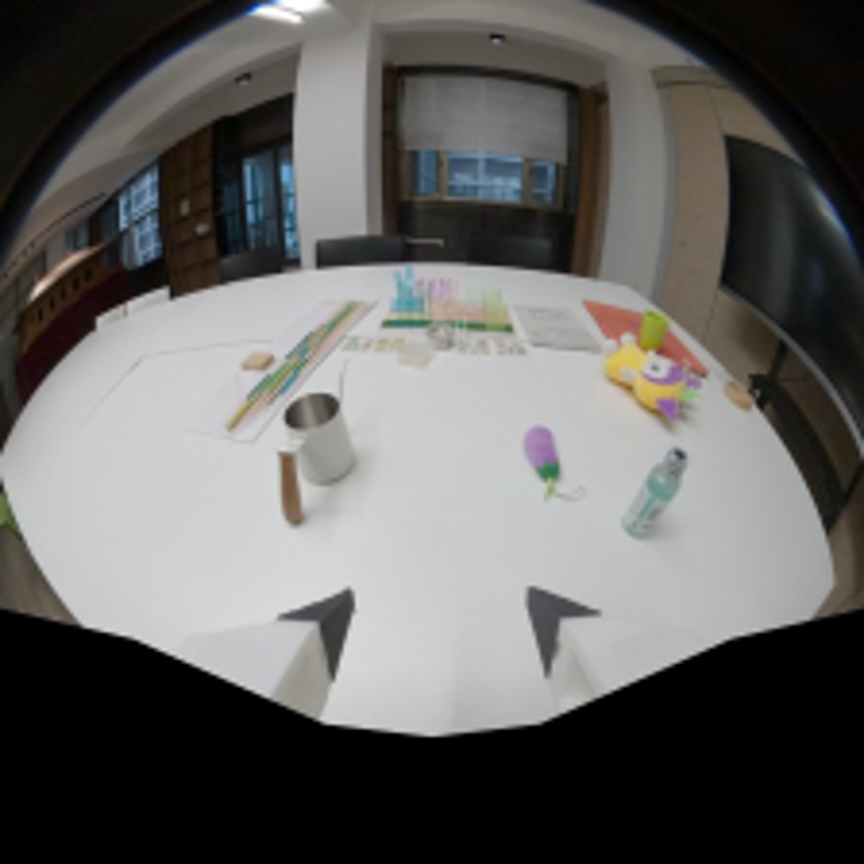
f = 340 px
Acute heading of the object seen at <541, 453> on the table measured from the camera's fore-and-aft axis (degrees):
15
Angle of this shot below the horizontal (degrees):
41
